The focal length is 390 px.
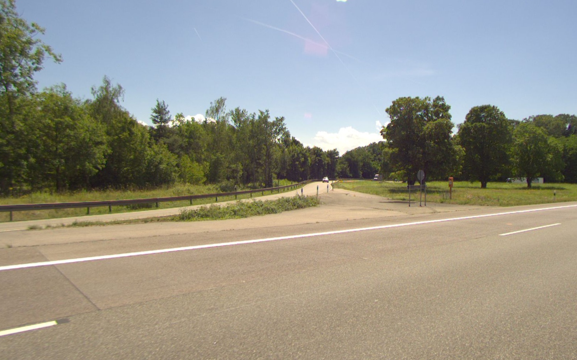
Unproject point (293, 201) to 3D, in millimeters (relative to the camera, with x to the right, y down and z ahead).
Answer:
(338, 1304, 24223)

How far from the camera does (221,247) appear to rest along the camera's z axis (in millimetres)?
9330

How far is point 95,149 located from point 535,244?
110ft

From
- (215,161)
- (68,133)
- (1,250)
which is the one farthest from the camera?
(215,161)

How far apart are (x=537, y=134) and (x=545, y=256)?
82.5 meters

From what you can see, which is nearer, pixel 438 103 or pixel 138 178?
pixel 138 178

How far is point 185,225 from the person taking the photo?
47.3ft

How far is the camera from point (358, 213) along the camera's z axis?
19.8 metres

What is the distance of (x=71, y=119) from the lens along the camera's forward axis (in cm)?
3369

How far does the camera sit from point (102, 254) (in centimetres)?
831

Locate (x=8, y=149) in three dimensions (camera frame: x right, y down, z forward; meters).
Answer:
(-20.58, -2.14, 28.96)

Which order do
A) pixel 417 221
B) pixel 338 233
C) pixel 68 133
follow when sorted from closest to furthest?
pixel 338 233
pixel 417 221
pixel 68 133

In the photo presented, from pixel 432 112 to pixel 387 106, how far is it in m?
6.14

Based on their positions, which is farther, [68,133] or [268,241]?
[68,133]

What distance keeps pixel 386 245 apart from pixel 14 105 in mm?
31987

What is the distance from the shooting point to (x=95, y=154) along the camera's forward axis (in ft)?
111

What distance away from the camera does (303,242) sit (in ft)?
33.1

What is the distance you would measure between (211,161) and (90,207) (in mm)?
34176

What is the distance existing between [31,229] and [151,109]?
41.6 metres

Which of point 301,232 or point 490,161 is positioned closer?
point 301,232

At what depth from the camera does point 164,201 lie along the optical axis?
112 feet

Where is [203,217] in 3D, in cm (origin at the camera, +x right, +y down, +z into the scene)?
(-371, 158, 1697)

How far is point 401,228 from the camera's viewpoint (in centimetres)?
1335
